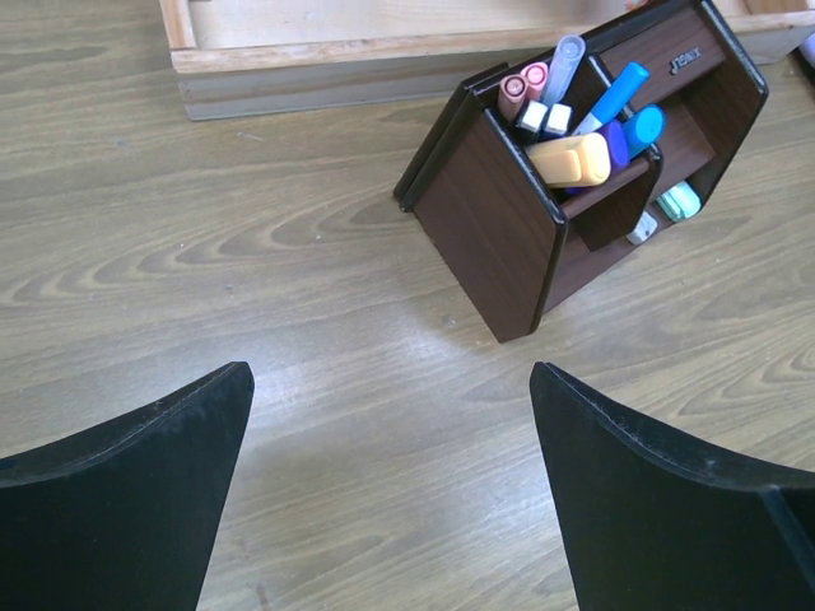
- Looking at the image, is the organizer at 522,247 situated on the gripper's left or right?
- right
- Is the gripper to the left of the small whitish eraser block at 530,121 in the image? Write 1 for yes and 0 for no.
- 1
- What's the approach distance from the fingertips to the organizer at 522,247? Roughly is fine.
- roughly 12 cm
